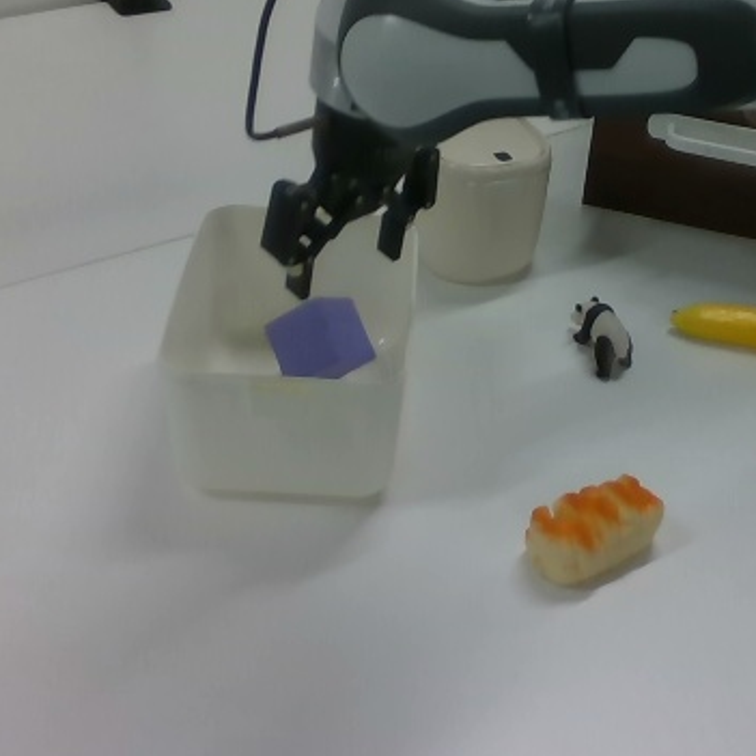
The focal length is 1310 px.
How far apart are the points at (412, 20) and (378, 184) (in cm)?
26.3
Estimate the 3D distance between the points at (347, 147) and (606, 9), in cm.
28.7
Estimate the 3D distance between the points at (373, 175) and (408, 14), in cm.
22.0
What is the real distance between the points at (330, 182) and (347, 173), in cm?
1.8
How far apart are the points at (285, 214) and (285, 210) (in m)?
0.003
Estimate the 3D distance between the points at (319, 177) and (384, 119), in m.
0.197
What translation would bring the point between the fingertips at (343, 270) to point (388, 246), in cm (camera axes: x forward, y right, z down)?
2.2, 3.3, -1.9
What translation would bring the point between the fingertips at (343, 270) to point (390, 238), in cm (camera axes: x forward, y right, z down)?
1.6, 3.5, -2.5
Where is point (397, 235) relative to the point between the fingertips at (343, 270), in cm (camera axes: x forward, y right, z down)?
0.9, 4.1, -2.7
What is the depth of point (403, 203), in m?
0.989
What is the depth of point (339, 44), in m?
0.740
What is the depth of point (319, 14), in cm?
86.1
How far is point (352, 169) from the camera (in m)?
0.910
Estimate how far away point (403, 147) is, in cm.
91.5
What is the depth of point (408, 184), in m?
1.023
